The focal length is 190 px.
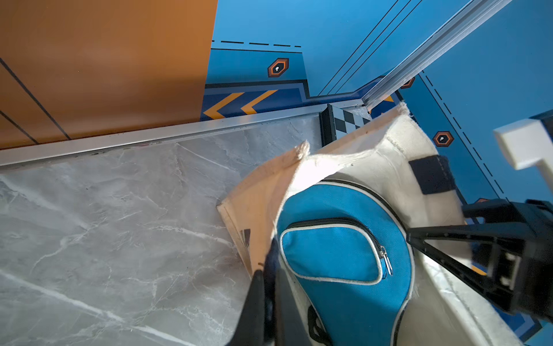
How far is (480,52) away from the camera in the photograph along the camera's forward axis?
474mm

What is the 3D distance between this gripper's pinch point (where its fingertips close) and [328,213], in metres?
0.187

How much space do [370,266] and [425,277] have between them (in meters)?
0.061

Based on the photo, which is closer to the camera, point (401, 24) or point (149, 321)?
point (149, 321)

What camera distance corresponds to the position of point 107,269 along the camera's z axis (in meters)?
0.252

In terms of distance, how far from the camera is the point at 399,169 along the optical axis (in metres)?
0.227

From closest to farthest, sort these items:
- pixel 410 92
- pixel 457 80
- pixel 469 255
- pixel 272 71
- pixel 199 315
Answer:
pixel 469 255
pixel 199 315
pixel 272 71
pixel 457 80
pixel 410 92

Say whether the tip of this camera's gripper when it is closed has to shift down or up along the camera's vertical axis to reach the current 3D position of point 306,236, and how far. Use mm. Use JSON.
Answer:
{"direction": "down", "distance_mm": 39}

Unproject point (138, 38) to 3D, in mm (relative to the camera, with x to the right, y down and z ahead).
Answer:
(-149, -139, 218)

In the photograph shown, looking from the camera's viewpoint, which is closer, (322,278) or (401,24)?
(322,278)

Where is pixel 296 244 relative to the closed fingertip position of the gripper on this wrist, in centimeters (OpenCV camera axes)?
(3.9, 5.4, 19.6)

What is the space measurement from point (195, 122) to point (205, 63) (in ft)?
0.430

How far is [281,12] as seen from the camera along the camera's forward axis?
26.4cm

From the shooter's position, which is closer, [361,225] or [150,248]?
[361,225]

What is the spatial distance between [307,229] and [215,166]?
0.647 ft

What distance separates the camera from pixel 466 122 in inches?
20.52

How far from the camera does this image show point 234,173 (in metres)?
0.372

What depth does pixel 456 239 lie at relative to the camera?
17.9 centimetres

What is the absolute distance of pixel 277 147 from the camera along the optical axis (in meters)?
0.437

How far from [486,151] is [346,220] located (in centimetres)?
54.1

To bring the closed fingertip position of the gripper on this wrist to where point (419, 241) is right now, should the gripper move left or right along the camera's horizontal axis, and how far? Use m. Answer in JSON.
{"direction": "right", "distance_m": 0.160}

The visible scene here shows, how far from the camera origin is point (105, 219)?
0.882 feet

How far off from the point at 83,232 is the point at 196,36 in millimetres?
281

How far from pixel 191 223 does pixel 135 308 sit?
0.117m

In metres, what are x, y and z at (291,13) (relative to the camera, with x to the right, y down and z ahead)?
(0.029, -0.206, 0.273)

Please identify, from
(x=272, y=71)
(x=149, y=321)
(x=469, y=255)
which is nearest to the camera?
(x=469, y=255)

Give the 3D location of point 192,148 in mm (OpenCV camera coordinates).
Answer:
(-143, -37, 356)
